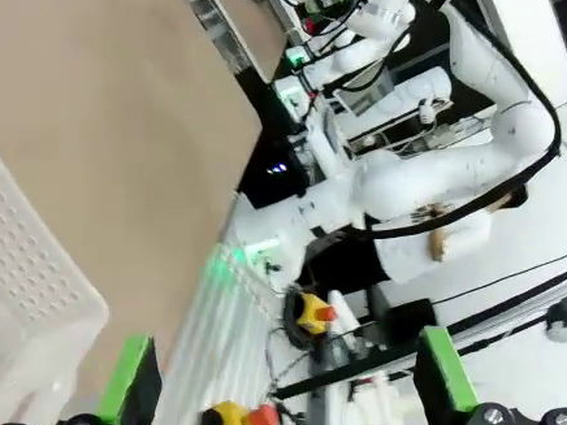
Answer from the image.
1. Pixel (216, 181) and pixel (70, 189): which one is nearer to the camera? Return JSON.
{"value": "pixel (70, 189)"}
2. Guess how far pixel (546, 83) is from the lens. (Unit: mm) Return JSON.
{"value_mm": 4414}
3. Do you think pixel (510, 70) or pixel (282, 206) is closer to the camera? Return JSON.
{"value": "pixel (510, 70)"}
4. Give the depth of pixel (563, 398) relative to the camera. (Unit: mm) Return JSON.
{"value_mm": 2244}
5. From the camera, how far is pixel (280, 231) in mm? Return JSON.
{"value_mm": 1011}
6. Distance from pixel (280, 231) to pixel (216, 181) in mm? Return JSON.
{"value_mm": 298}
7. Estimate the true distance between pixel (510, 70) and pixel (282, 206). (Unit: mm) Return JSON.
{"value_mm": 562}
